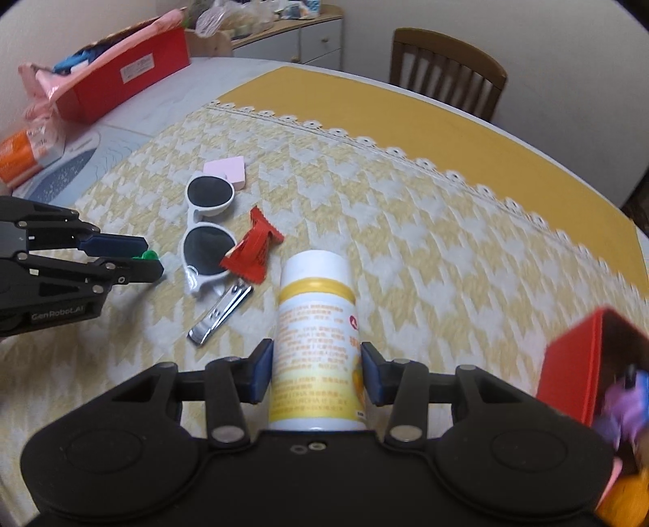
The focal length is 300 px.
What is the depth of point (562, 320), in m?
0.20
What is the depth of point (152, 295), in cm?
20.7
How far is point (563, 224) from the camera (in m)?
0.26
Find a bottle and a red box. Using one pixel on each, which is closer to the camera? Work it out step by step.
Bottle: at (316, 388), depth: about 10.4 cm
Red box: at (161, 55), depth: about 43.9 cm
Compare the depths: 10.4 < 43.9
Answer: bottle
